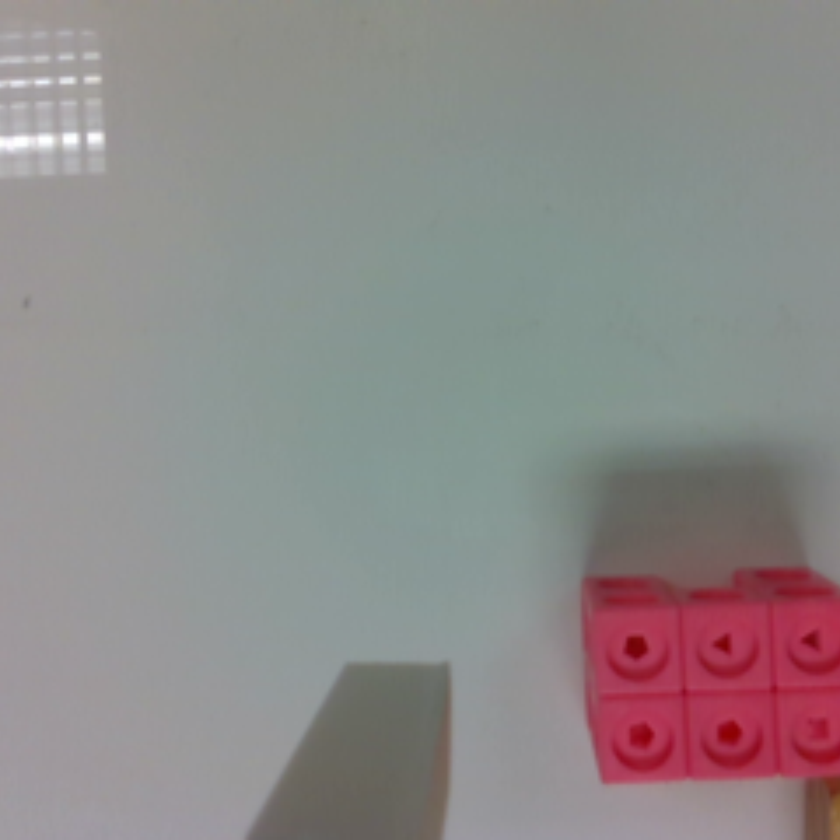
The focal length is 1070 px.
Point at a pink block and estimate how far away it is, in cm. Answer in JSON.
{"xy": [820, 726], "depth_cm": 23.8}
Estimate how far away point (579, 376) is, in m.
0.271
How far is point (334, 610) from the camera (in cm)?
27.3
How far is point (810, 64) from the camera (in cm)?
26.8
